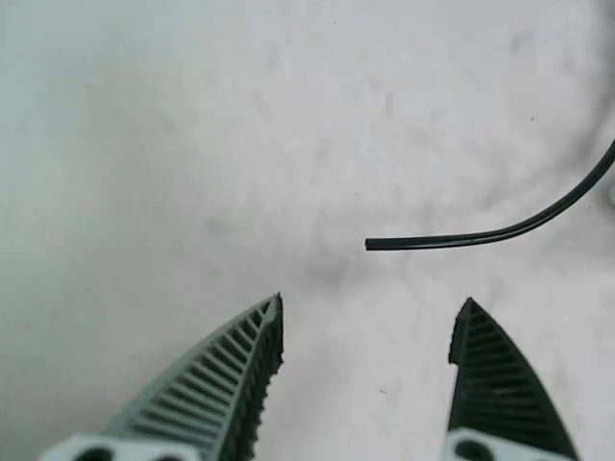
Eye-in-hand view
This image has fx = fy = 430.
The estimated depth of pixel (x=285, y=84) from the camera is 174 millimeters.
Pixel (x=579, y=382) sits 156 millimeters from the camera.
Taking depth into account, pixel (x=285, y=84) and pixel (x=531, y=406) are 139 millimeters apart.
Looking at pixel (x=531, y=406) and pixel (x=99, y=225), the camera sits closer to pixel (x=531, y=406).
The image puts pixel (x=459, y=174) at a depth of 163 millimeters.
